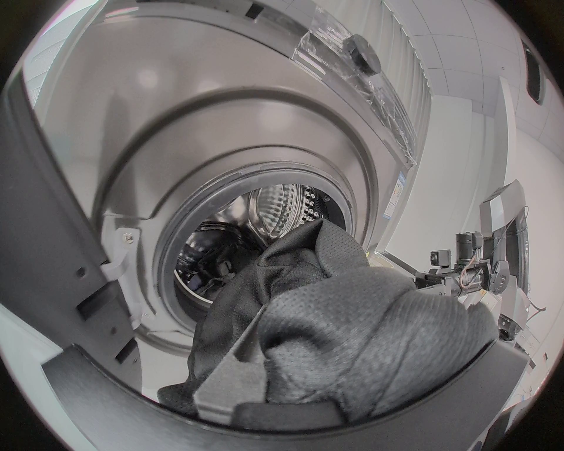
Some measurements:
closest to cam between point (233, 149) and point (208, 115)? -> point (208, 115)
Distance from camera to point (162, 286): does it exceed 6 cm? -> yes
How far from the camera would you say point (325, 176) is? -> roughly 17.6 cm
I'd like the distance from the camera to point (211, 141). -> roughly 10.8 cm
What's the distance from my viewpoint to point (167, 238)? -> roughly 11.8 cm
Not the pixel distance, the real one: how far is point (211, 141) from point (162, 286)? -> roughly 15.4 cm
